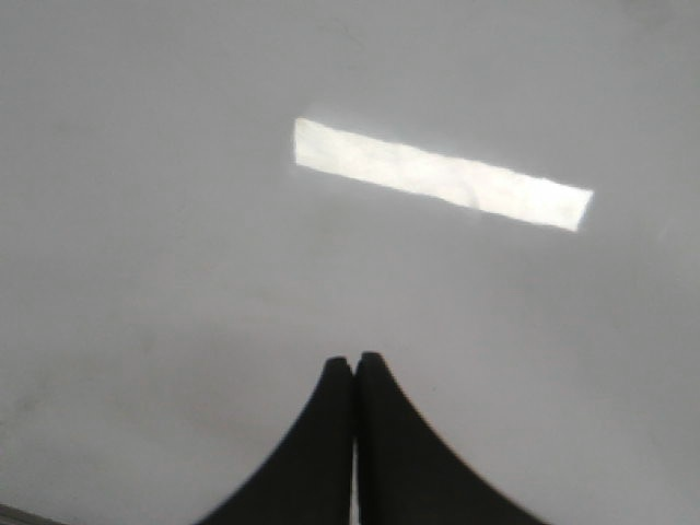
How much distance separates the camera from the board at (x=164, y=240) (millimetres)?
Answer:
206 mm
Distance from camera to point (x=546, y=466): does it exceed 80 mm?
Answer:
yes
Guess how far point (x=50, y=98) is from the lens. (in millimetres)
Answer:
224 mm
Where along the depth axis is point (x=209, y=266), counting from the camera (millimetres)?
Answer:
204 mm
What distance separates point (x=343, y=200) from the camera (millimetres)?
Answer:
214 mm
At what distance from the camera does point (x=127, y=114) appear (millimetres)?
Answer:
222 mm
